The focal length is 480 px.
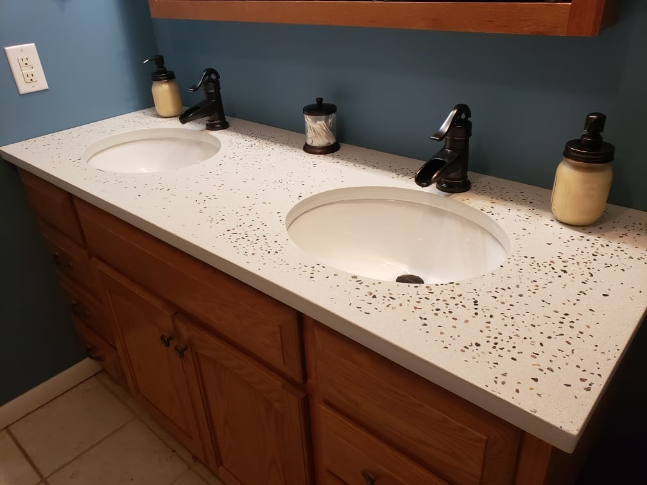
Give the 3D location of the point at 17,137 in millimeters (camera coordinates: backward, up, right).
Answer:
(-1375, 299, -874)

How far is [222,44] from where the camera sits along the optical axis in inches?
55.2

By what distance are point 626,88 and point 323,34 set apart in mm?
658

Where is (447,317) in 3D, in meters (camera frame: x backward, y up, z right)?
(-0.62, -0.10, 0.16)

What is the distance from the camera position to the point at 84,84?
1473mm

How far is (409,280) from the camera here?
3.07 ft

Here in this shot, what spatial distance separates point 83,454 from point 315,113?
1258 mm

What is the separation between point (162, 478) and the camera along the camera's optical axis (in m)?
1.40

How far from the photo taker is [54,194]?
1.25 metres

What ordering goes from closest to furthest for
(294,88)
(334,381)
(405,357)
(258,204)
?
(405,357) → (334,381) → (258,204) → (294,88)

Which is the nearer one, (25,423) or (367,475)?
(367,475)

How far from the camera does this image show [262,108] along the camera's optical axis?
139 cm

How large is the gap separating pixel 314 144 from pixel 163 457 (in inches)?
41.3

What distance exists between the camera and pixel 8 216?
4.67ft

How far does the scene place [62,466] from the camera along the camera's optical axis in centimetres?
146

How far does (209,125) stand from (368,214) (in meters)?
0.62

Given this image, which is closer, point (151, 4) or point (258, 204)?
point (258, 204)

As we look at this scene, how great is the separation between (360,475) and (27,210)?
1.26 metres

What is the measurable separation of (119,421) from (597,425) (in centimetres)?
140

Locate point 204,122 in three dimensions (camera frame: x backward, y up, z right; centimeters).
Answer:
(-144, 36, -36)

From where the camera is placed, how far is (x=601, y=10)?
648 mm

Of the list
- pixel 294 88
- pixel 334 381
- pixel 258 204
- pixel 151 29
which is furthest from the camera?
pixel 151 29

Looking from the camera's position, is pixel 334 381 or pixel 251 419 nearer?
pixel 334 381
